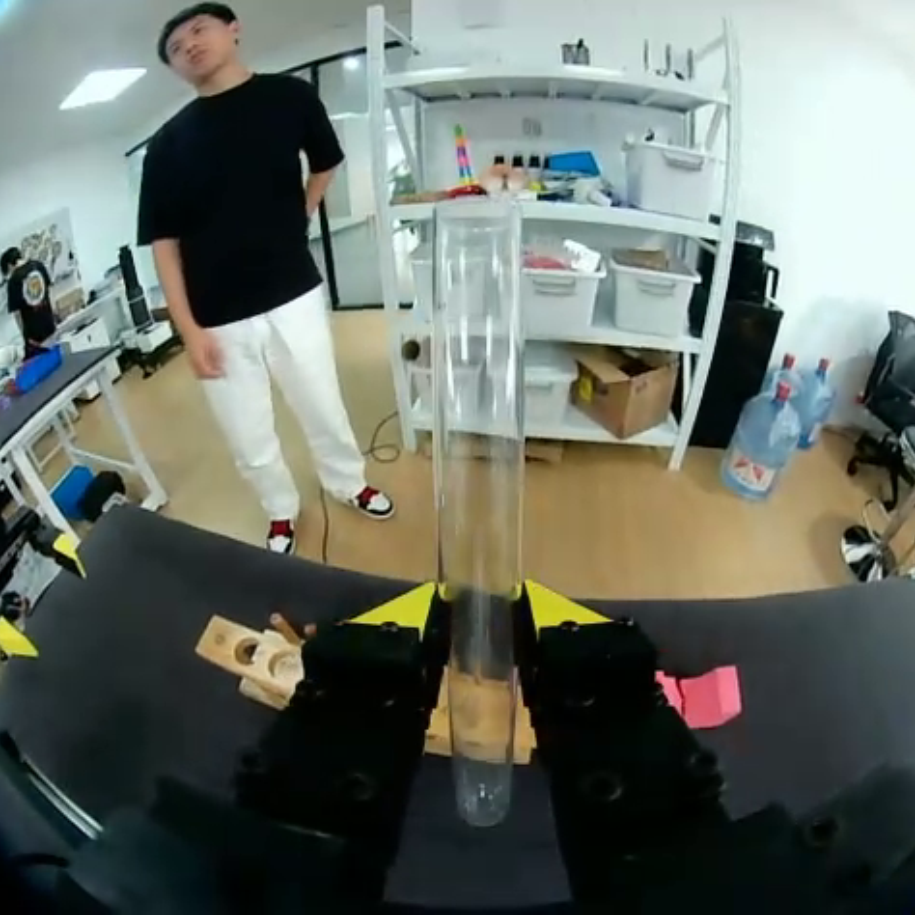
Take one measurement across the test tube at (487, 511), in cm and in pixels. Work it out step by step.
Real span ≈ 2.0 cm
Opposite edges: (437, 511), (522, 511)
Span in pixels = 522 − 437 = 85 px
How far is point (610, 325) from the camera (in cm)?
132.6
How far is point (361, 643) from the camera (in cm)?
7.1
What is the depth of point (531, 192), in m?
1.138
